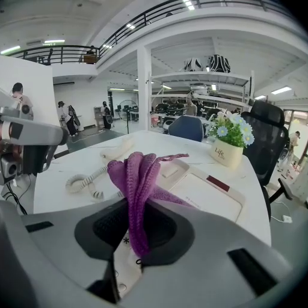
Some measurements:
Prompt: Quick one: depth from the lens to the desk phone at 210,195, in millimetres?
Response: 121 millimetres

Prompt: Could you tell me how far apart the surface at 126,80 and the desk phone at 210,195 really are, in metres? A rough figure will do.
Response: 5.94 metres

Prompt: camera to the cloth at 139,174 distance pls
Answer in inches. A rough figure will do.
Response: 4 inches

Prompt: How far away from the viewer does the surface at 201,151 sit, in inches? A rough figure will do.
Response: 16 inches

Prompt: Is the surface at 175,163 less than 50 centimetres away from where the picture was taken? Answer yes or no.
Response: yes

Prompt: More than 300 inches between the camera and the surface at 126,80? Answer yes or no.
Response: no

